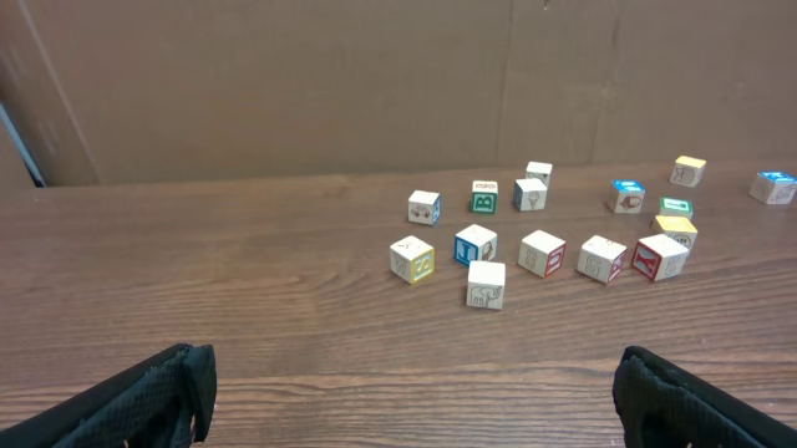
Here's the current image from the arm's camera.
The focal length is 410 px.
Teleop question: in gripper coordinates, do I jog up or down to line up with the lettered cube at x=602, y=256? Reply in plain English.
It's down.
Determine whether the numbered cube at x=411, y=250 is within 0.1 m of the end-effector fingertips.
no
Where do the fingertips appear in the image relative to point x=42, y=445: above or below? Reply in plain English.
In the image, the fingertips are above point x=42, y=445.
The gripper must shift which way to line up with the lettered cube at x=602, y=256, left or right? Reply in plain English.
Right, as far as I can tell.
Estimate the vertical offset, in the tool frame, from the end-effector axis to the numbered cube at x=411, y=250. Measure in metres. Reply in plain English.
It's 0.117 m down in the gripper's frame.
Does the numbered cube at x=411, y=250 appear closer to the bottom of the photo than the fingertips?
No.
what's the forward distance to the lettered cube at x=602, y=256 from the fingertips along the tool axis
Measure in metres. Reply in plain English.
Close to 0.245 m.
